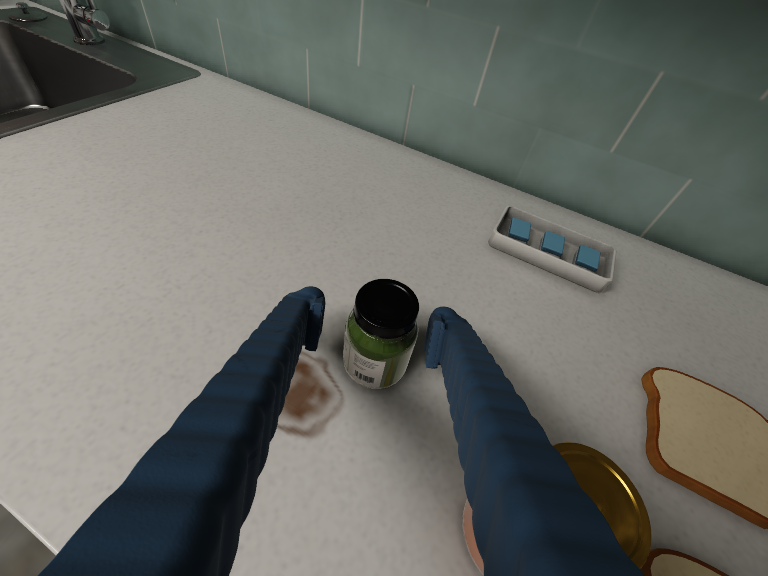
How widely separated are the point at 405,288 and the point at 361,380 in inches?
3.59

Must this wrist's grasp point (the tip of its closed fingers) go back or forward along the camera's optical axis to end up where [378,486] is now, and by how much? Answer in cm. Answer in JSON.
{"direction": "back", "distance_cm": 3.5}

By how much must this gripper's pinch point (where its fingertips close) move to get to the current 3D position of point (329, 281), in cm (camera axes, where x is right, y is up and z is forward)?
(-5.3, 3.9, 9.2)

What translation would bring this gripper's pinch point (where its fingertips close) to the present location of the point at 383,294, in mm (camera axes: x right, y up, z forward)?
(7, 27, -27)

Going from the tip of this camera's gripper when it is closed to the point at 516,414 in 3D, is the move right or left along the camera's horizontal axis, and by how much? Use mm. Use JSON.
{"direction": "right", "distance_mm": 56}

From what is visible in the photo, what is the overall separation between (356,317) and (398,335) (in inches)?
1.35

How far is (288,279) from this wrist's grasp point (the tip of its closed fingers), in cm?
13.6

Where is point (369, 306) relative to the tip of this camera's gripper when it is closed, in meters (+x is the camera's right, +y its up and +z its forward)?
(-0.004, 0.018, -0.036)

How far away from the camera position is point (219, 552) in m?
0.07

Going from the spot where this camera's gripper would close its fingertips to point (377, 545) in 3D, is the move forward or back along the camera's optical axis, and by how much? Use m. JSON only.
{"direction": "back", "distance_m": 0.058}

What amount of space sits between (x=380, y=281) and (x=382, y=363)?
6.4 cm

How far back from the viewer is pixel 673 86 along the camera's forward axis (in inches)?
16.08

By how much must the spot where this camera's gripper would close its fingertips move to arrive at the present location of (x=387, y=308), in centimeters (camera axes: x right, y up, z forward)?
(1.0, 1.7, -3.6)

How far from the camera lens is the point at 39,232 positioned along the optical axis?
38.7cm

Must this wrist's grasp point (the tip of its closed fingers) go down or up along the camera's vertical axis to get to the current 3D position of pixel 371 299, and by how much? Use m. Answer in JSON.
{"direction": "up", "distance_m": 0.023}

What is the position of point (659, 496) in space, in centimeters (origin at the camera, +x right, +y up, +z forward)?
(22.3, -16.9, 28.7)

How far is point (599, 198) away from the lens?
521mm

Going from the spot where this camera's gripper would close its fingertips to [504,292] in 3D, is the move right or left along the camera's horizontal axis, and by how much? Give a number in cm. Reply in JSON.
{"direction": "right", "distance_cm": 14.9}

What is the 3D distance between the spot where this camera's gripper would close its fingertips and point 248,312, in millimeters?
138

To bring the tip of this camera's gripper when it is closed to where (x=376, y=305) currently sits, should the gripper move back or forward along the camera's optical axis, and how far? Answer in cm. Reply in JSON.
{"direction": "back", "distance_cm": 3.5}
